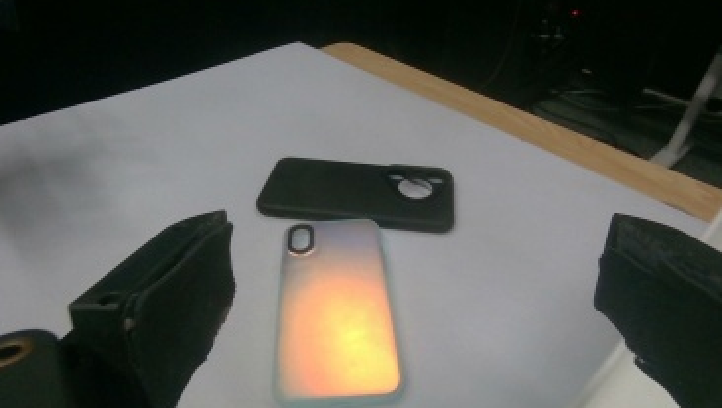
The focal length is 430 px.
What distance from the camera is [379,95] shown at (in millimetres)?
537

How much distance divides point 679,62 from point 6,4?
197.9 centimetres

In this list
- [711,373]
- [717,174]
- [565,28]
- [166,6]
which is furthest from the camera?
[565,28]

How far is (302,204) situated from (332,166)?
0.190 ft

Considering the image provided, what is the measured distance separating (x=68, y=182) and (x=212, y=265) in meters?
0.403

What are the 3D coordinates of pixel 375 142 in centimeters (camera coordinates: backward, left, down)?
(-45.0, -1.6, -6.4)

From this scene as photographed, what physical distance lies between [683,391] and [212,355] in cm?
24.8

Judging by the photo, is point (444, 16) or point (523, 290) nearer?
point (523, 290)

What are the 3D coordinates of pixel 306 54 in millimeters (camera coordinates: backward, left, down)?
(-640, 80, -222)

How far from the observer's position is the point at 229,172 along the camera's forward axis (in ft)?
1.341

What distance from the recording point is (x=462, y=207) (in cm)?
36.9

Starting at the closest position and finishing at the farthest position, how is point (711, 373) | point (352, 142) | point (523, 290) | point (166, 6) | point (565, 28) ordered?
point (711, 373) → point (523, 290) → point (352, 142) → point (166, 6) → point (565, 28)

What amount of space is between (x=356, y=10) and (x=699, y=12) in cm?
120.1

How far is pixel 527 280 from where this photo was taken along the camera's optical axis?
1.001ft

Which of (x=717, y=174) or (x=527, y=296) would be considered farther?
(x=717, y=174)

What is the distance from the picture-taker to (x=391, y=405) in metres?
0.237

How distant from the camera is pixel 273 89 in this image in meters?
0.550

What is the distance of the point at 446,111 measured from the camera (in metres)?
0.504

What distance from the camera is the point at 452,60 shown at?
1.624 m

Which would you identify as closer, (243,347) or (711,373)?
(711,373)

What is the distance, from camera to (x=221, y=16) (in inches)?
47.12

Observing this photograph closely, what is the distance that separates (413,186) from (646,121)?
180.6 cm

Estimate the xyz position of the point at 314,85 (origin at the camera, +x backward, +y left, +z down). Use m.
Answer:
(-0.557, 0.059, -0.153)
